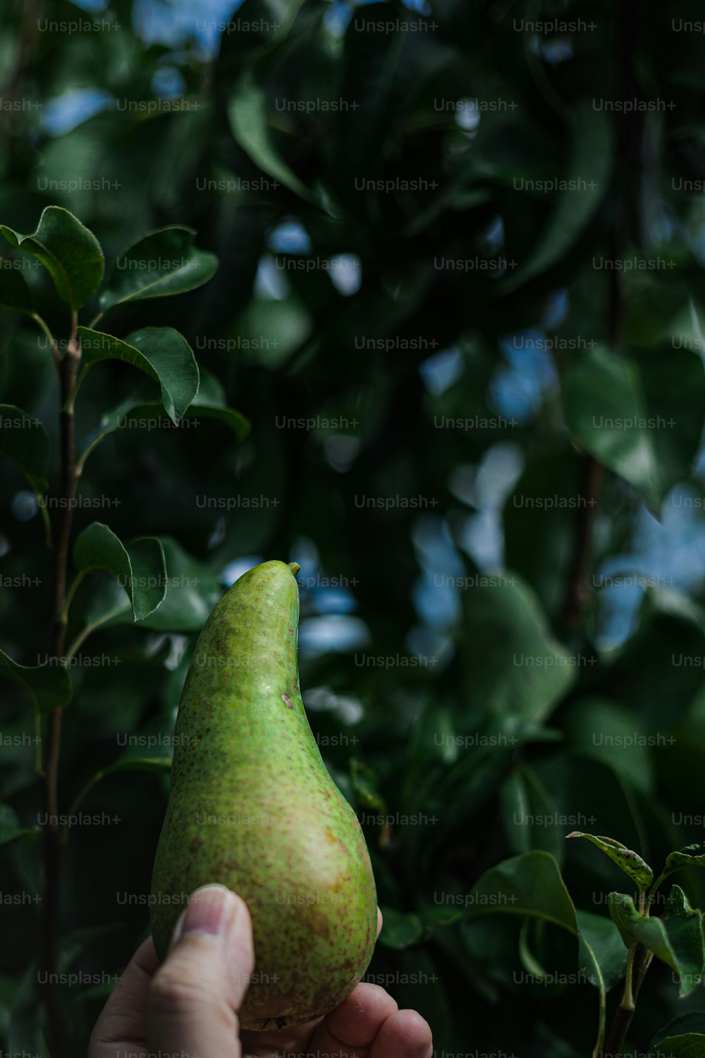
distance camera the green leaf @ (543,903)
A rough figure will do. -> 0.40 m
How far into the scene is the blurred leaf @ (574,192), counting from the camera? A rough figure will do. -> 0.54 m
How far off is the twig @ (53,721) from the stem of leaf @ (78,802)? A rough figure will do. -> 0.03 m
Please report the distance between the lens and the twig @ (53,721). A rough figure will do. -> 0.43 m
How far is the spot at pixel (18,53) beyond the green pear @ (266,810) as seen from the camera? A rough figure will do. -> 0.39 m
Along the viewing direction, how far away is the stem of leaf @ (78,802)? A rough figure will do. -> 0.44 m
Estimate depth: the spot at pixel (625,77). A rough figure will do. -> 0.57 m
Can you estimate how far the green pear @ (266,810) is from the green leaf @ (543,903)? A rough figure will do. -> 0.11 m
